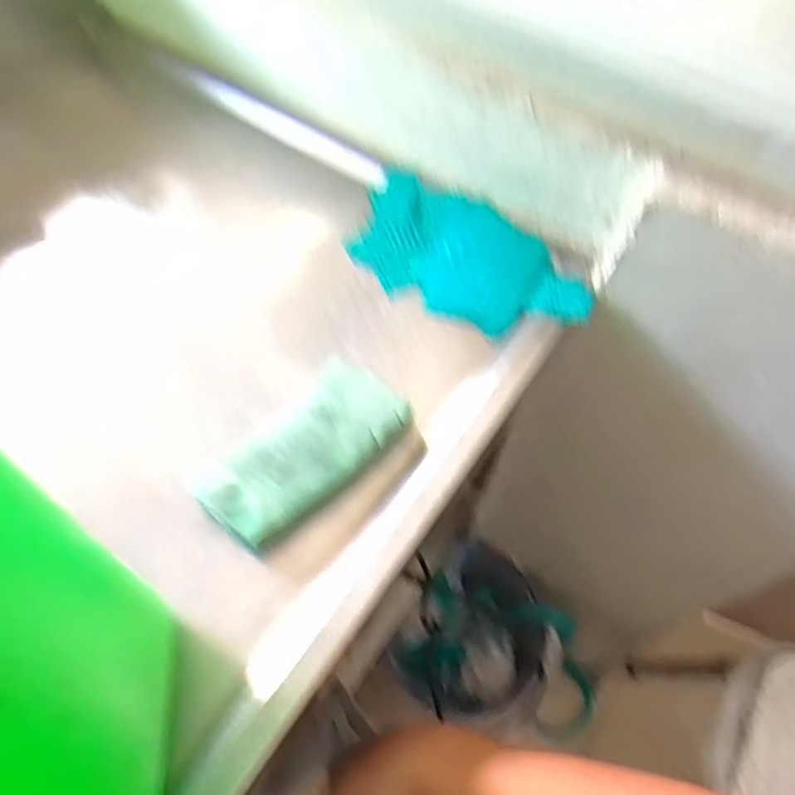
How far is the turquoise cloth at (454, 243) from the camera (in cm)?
54.0
